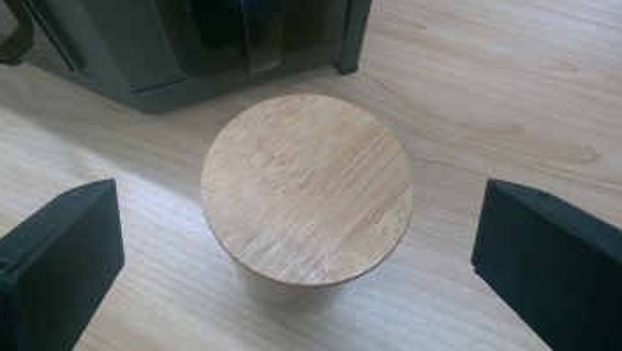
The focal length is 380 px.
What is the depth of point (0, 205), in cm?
21.3
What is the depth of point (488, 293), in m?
0.175
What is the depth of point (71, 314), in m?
0.073
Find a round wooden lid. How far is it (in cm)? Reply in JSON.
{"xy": [307, 179], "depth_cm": 11.3}
